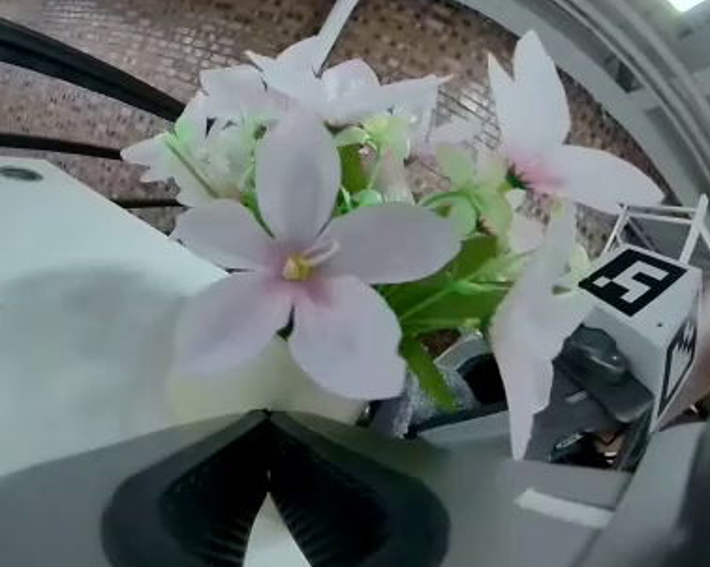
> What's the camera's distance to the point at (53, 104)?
It's roughly 126 cm from the lens.
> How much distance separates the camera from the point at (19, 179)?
Maybe 18 cm.
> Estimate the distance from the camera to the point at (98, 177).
I'd say 148 cm.
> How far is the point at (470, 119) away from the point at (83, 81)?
About 184 cm apart.
